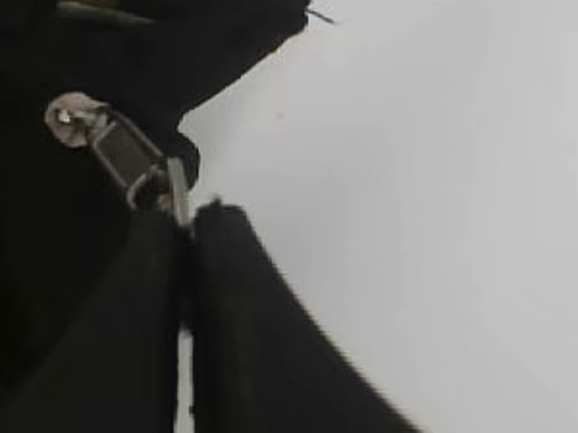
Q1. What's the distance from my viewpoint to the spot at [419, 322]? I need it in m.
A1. about 0.382 m

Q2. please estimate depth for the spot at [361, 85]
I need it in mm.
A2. about 371 mm

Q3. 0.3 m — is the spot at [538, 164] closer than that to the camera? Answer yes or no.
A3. no

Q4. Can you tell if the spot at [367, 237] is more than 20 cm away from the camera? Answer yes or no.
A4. yes

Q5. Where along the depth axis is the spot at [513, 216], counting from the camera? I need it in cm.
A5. about 39.1 cm

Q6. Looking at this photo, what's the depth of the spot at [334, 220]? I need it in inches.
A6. about 14.6 in

